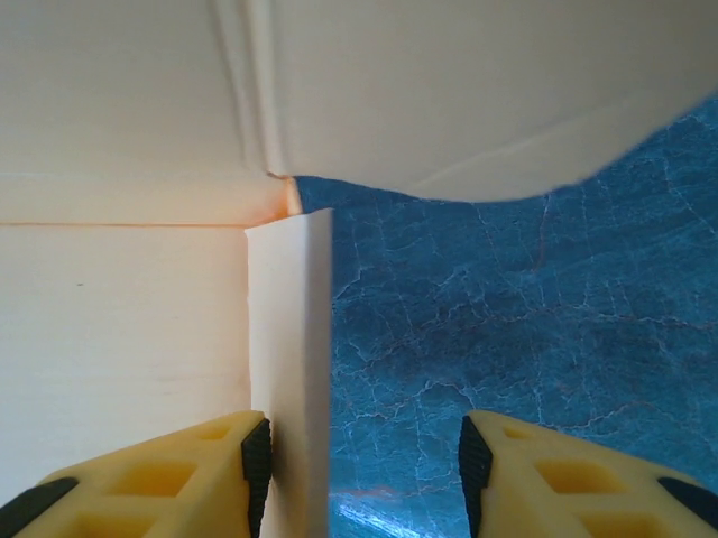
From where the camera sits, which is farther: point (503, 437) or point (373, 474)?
point (373, 474)

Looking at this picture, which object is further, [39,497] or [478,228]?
[478,228]

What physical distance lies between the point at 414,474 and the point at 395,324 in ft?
0.20

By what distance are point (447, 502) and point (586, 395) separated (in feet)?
0.22

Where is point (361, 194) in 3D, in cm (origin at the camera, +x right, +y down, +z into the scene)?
(-0.1, -3.4, 21.0)

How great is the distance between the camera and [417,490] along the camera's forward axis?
0.18 metres

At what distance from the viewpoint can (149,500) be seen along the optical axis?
5.8cm

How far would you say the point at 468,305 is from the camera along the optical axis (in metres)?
0.18

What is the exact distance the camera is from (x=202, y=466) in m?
0.07

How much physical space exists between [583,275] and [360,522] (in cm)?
13.7

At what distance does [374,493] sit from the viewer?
0.609ft

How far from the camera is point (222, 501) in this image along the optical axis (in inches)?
2.57

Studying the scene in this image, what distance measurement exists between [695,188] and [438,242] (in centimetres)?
9.0

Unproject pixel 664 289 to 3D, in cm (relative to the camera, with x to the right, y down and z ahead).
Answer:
(9.9, 0.8, 14.3)

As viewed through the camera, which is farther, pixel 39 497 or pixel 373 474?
pixel 373 474

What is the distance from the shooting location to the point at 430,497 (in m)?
0.17

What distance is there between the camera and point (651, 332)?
0.471 feet
